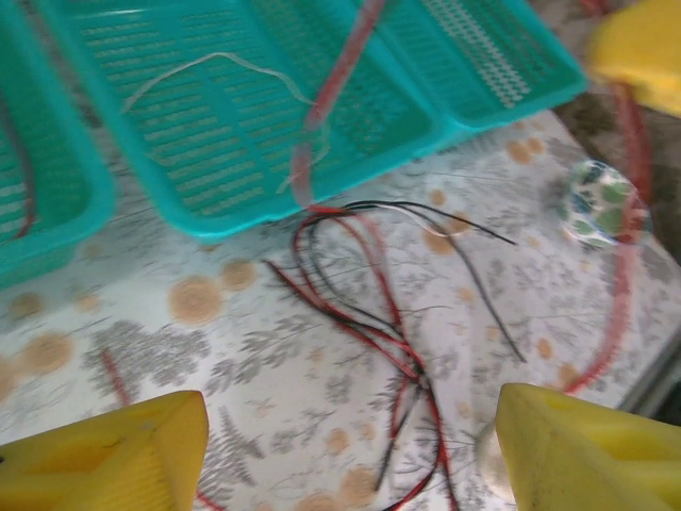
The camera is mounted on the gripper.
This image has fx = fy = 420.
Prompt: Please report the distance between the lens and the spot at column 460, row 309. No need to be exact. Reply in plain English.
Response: The spot at column 460, row 309 sits 43 cm from the camera.

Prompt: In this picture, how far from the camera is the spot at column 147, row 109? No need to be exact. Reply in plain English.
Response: The distance between the lens and the spot at column 147, row 109 is 40 cm.

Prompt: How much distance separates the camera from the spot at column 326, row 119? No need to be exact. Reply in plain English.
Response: Relative to the camera, the spot at column 326, row 119 sits at a depth of 46 cm.

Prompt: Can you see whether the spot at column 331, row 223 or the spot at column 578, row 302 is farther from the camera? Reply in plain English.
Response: Of the spot at column 331, row 223 and the spot at column 578, row 302, the more distant from the viewpoint is the spot at column 578, row 302.

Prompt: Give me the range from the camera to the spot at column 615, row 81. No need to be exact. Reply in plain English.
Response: Relative to the camera, the spot at column 615, row 81 sits at a depth of 15 cm.

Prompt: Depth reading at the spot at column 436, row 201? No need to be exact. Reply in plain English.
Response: Relative to the camera, the spot at column 436, row 201 sits at a depth of 48 cm.

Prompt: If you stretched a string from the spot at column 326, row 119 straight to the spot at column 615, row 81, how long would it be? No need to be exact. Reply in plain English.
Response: The distance of the spot at column 326, row 119 from the spot at column 615, row 81 is about 35 cm.

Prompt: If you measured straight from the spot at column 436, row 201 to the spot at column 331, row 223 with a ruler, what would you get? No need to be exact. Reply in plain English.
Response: The distance from the spot at column 436, row 201 to the spot at column 331, row 223 is 14 cm.

